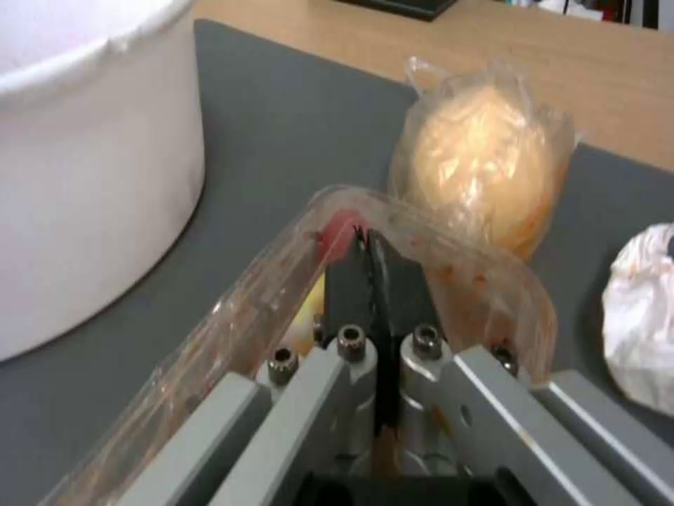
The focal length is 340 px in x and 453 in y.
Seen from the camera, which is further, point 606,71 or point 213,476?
point 606,71

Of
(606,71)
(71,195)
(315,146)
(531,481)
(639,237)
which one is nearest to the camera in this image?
(531,481)

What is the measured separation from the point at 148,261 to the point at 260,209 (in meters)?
0.067

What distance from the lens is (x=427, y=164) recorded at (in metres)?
0.174

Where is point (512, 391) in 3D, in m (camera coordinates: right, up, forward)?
(0.037, -0.022, 0.072)

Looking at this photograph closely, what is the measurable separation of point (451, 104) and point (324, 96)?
0.489 feet

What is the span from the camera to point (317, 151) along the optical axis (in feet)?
0.823

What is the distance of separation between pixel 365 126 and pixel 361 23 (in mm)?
203

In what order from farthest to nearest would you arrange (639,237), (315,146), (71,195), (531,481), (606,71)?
(606,71), (315,146), (639,237), (71,195), (531,481)

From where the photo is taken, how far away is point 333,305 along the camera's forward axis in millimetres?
111

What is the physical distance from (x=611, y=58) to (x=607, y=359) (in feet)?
1.057

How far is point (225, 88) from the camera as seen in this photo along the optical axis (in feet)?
1.026

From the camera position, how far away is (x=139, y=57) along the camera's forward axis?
13.4 centimetres

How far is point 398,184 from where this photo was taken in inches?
7.48

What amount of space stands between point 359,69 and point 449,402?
0.969 feet

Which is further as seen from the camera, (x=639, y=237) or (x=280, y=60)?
(x=280, y=60)

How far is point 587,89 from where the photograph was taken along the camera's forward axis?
1.023ft

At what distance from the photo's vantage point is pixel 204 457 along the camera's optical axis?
0.064m

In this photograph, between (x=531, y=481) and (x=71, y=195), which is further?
(x=71, y=195)

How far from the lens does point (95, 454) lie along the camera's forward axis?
5.17 inches

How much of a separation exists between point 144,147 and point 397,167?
0.413 ft

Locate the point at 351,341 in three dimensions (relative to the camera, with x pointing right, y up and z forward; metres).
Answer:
(0.003, -0.019, 0.094)

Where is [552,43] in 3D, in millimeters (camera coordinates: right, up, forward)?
(233, 170, 373)
